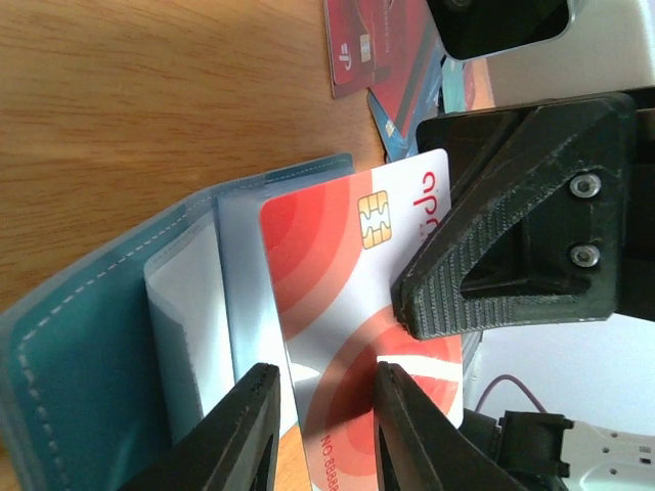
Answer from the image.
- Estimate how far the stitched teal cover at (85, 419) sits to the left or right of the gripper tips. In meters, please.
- left 0.053 m
